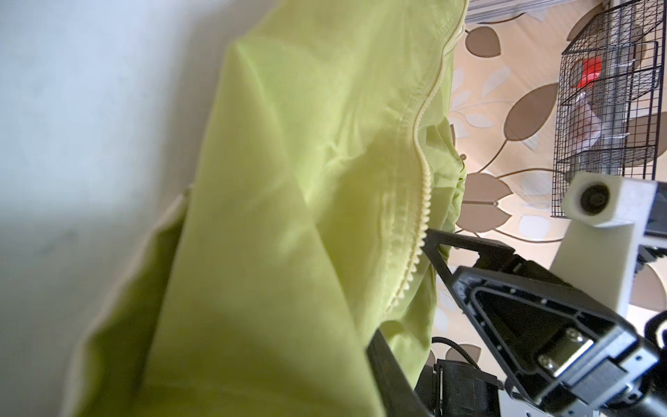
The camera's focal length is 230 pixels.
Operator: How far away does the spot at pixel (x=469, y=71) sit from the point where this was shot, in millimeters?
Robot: 638 mm or so.
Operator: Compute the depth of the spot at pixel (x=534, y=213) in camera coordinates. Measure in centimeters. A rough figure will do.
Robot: It's 58 cm away.
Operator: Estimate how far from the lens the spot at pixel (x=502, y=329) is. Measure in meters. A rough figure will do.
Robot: Estimated at 0.14 m.
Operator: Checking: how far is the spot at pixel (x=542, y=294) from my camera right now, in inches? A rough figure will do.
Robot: Its depth is about 5 in.
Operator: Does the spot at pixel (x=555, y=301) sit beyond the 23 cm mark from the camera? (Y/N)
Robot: N
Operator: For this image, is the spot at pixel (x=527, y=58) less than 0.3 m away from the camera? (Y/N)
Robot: N
